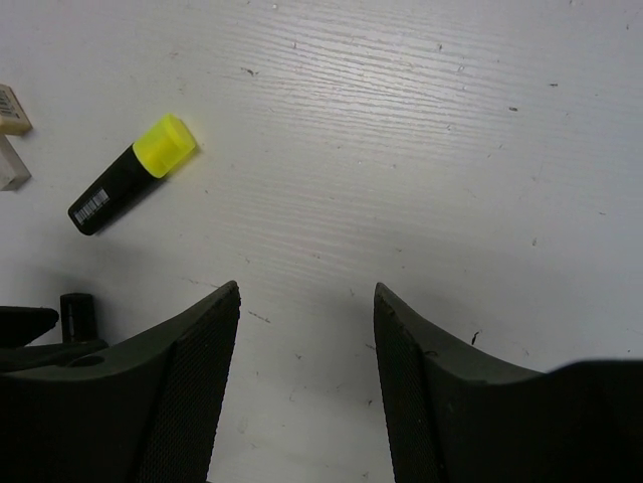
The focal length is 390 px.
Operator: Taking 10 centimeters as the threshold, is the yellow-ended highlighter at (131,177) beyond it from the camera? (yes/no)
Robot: yes
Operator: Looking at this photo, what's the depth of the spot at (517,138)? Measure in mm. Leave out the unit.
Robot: 210
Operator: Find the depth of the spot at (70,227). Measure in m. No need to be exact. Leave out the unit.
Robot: 0.28
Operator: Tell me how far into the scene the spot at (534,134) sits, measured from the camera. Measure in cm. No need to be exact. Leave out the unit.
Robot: 21
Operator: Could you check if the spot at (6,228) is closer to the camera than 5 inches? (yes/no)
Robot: no
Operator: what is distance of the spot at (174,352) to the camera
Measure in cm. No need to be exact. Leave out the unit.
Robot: 9
